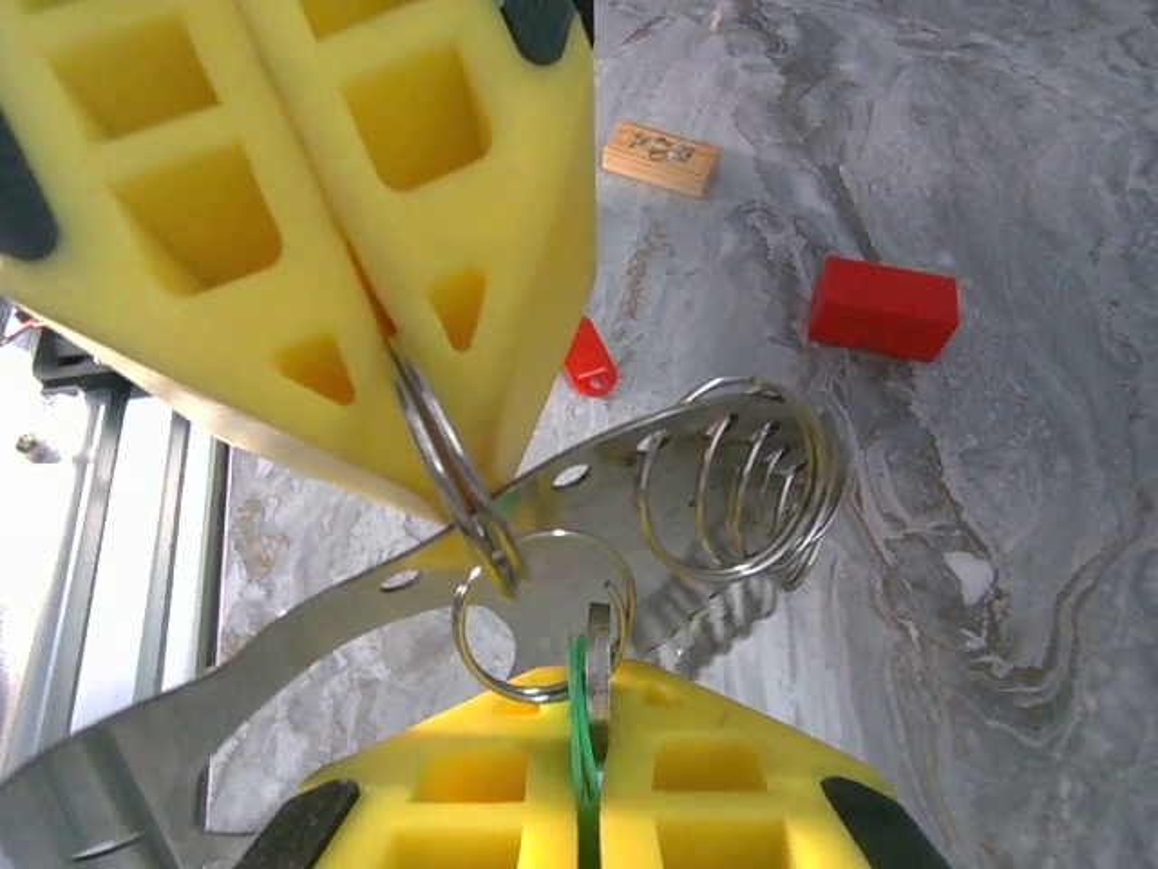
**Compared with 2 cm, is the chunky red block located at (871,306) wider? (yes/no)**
Yes.

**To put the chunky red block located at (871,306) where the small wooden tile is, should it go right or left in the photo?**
Left.

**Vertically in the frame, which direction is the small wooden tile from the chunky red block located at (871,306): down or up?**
Up.

